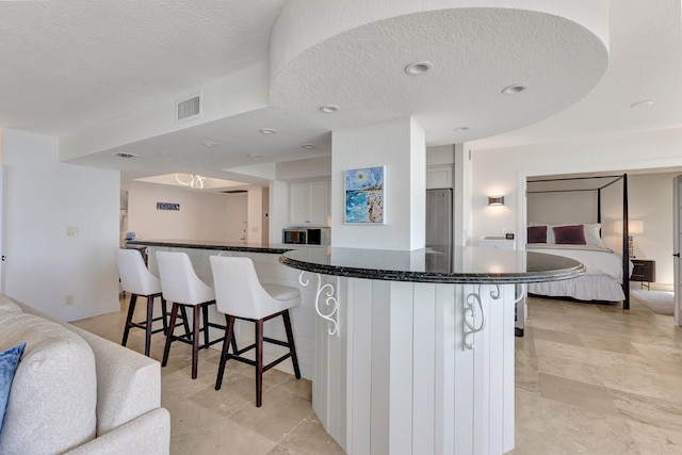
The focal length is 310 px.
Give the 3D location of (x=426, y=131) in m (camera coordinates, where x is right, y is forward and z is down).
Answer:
(0.69, 2.46, -0.77)

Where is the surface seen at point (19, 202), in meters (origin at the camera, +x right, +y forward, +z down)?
(-3.64, 3.46, -0.28)

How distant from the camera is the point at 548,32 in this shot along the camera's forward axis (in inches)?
46.0

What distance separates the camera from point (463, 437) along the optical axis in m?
1.48

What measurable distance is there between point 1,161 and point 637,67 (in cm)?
606

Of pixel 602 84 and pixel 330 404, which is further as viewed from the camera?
pixel 602 84

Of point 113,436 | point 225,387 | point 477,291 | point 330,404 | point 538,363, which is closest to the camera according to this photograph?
point 113,436

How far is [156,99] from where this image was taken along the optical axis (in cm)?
262

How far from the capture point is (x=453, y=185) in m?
3.97

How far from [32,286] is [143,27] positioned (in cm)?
359

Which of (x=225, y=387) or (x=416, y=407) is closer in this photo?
(x=416, y=407)

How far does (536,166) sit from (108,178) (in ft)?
19.9

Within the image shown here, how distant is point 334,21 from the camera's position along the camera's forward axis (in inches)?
47.6

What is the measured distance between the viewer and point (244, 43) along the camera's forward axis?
182 cm

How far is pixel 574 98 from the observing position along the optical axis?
175 cm

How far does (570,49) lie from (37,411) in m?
2.27

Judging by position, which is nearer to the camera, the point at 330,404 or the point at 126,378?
the point at 126,378

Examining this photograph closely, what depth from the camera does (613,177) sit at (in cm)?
581

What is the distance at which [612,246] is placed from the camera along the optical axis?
5.91m

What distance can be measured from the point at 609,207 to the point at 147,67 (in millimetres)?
7857

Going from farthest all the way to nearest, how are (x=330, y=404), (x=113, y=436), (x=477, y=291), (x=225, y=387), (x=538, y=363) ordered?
1. (x=538, y=363)
2. (x=225, y=387)
3. (x=330, y=404)
4. (x=477, y=291)
5. (x=113, y=436)

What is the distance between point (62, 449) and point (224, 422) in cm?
114

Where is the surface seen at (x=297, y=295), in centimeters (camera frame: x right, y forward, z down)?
(-33, 236, 53)
